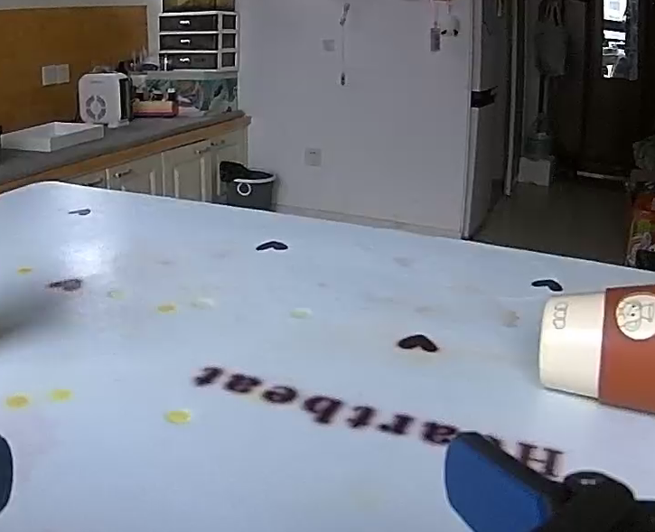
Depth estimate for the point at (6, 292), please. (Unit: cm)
Roughly 51.0 centimeters
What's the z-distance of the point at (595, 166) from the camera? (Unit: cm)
Roughly 434.6 centimeters
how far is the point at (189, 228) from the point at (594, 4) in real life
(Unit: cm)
Roughly 432.2 centimeters
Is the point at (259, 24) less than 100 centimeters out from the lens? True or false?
False
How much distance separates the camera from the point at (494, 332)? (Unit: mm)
Roughly 473 millimeters
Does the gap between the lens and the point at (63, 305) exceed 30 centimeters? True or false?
True
